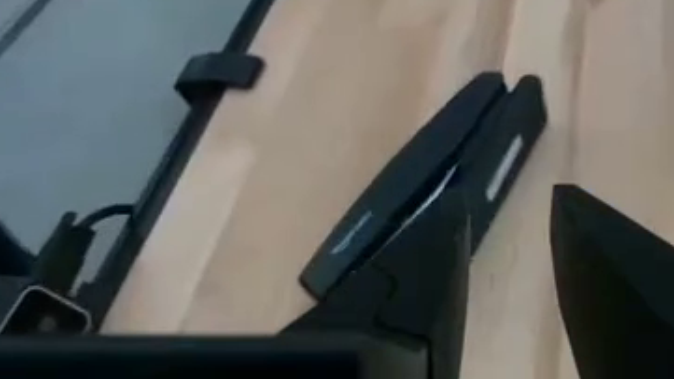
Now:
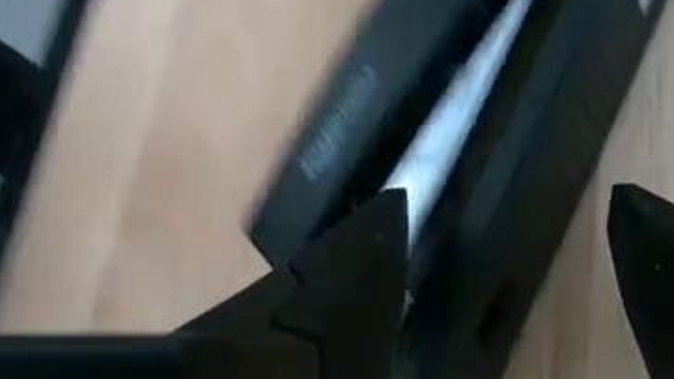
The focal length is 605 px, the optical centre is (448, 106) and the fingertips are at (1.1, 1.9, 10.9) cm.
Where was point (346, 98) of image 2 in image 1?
[357, 222]
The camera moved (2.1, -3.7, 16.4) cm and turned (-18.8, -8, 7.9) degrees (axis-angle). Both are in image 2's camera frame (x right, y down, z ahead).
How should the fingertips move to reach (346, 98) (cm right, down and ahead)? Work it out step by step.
Same point in image 1: (357, 222)
Lens distortion: small
Without the rotation = (357, 222) rotated by (18.8, 8, -7.9) degrees = (446, 27)
Parallax in x = 446 − 346 = 100 px
Pixels from centre = 446 − 448 = -2 px
Depth = (focal length × move right − pixels from centre × move ahead) / parallax = (605 × 2.1 − (-2) × 16.4) / 100 = (1270.5 − (-32.8)) / 100 = 1303.3 / 100 = 13.0 cm
Right of the camera = (x − centre x) × depth / focal length = (346 − 448) × 13.0 / 605 = -2.2 cm
Down from the camera = (y − centre y) × depth / focal length = (98 − 106) × 13.0 / 605 = -0.2 cm
Offset = (right, down, depth) − fingertips = (-2.2, -0.2, 13.0) − (1.1, 1.9, 10.9) = (-3.3, -2.1, 2.1) cm
Between the fingers? no
